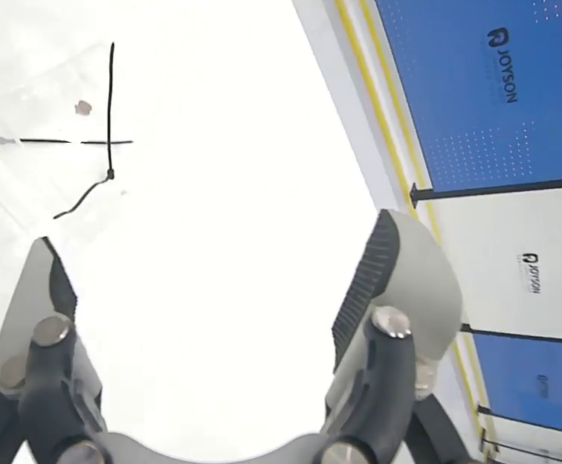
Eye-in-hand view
From where this photo was taken, how far away is the shorter black strip at [34, 140]?
A. 0.4 ft
B. 0.8 ft
B. 0.8 ft
How far away from the viewer does pixel [293, 149] sit?
A. 0.4 ft
B. 1.6 ft
C. 3.1 ft
D. 0.8 ft
B. 1.6 ft
Give the depth of pixel [31, 87] relative to the camera.
A. 1.5 ft
B. 0.8 ft
B. 0.8 ft
Hey, which is nearer the camera, pixel [431, 103] or pixel [553, 198]?
A. pixel [553, 198]
B. pixel [431, 103]
B. pixel [431, 103]
